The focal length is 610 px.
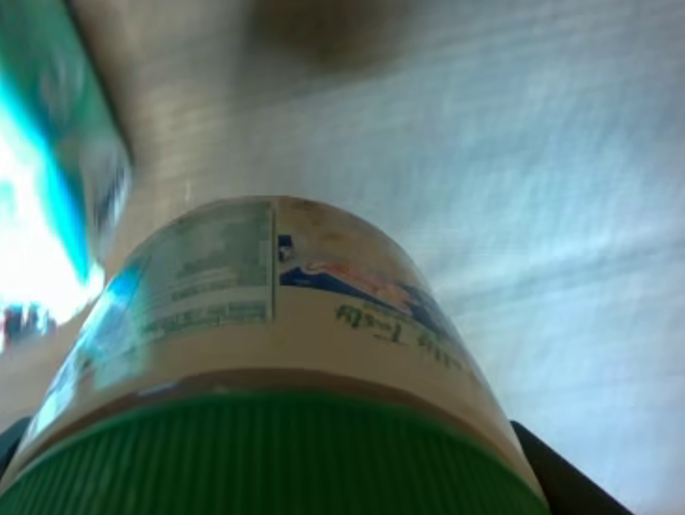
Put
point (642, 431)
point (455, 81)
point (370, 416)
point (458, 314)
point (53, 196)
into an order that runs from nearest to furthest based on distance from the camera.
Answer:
point (370, 416), point (53, 196), point (455, 81), point (458, 314), point (642, 431)

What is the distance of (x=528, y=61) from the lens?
0.144 metres

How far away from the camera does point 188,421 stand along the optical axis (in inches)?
2.36

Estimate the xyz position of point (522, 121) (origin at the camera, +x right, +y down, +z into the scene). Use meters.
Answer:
(0.044, -0.034, 0.154)

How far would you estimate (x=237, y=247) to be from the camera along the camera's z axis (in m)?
0.089

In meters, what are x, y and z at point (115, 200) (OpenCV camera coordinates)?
(-0.057, -0.014, 0.148)

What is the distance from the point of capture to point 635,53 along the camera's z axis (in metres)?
0.140

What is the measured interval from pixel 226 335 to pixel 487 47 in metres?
0.104

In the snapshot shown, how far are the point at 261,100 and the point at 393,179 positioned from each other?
42 millimetres

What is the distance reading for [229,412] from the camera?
0.061 meters

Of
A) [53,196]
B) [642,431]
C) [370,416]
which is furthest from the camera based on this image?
[642,431]

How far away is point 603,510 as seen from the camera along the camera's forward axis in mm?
70

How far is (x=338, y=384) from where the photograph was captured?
66 millimetres

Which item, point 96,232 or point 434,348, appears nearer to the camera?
point 434,348

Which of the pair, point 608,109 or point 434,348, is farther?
point 608,109

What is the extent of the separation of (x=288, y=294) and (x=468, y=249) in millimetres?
114

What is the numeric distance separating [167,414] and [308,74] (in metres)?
0.110

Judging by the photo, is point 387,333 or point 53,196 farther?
point 53,196

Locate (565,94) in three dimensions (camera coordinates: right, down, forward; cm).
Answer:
(5.3, -3.9, 14.8)

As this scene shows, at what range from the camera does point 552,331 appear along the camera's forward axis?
202 millimetres

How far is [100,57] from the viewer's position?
0.154m

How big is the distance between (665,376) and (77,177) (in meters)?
0.191
